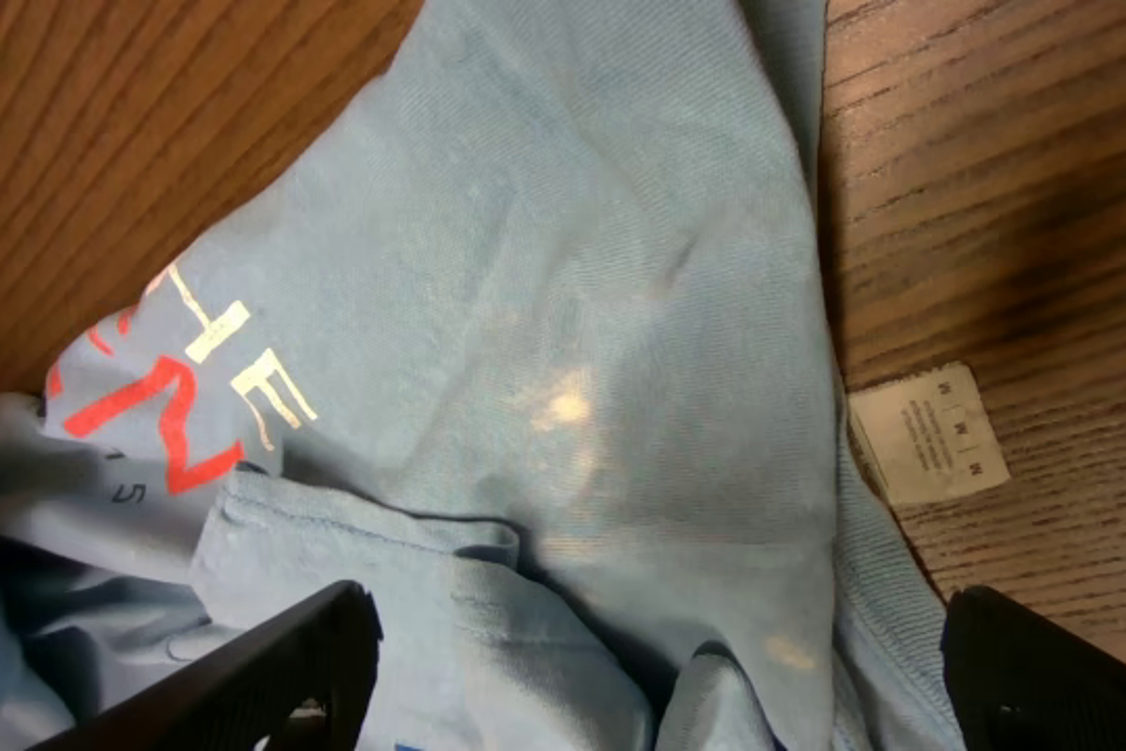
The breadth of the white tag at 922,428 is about 2.4 cm.
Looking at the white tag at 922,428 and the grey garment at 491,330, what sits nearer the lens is the white tag.
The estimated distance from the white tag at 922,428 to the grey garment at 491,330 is 9.9 cm.
